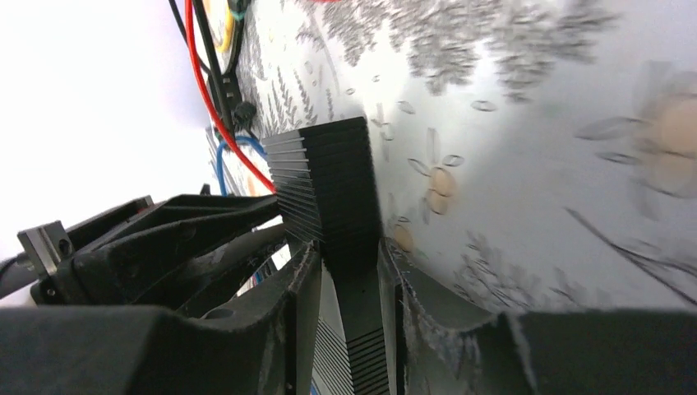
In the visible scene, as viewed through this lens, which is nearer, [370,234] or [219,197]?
[370,234]

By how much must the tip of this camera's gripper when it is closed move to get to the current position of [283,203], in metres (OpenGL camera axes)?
(-0.033, 0.017, -0.029)

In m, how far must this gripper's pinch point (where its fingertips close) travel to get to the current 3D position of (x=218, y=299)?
0.076

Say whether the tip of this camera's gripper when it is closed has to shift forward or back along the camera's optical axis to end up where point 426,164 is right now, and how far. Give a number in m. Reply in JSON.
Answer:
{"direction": "back", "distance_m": 0.035}

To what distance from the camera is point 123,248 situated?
5.21 inches

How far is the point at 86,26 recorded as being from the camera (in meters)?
0.522

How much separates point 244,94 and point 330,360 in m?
0.240

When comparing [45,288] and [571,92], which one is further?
[45,288]

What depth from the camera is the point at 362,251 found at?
0.148 metres

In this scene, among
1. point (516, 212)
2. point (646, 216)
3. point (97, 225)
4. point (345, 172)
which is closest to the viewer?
point (646, 216)

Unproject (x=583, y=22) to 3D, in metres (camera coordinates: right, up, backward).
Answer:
(0.042, 0.033, -0.064)

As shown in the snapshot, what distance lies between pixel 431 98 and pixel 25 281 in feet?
0.585

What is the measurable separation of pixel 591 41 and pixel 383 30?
0.069 m

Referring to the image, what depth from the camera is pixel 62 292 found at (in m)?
0.128

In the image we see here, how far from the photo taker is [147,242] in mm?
143

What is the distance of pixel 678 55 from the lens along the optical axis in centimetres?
5.4

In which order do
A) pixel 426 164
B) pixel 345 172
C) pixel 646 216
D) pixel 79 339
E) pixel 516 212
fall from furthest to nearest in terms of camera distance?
pixel 345 172 > pixel 426 164 > pixel 516 212 > pixel 646 216 > pixel 79 339

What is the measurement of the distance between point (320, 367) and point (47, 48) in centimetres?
61.7

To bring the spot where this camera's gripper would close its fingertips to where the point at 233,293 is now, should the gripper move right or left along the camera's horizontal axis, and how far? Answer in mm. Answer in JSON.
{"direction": "left", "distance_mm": 60}

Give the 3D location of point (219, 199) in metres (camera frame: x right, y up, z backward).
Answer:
(-0.081, 0.001, -0.218)

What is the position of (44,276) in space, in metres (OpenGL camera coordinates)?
(-0.111, -0.027, -0.127)

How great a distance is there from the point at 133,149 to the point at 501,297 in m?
0.713

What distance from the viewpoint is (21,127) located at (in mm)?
545

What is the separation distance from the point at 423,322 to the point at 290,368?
0.035m

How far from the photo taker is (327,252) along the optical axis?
0.141m

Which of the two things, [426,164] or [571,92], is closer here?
[571,92]

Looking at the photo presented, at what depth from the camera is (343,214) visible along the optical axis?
0.462 feet
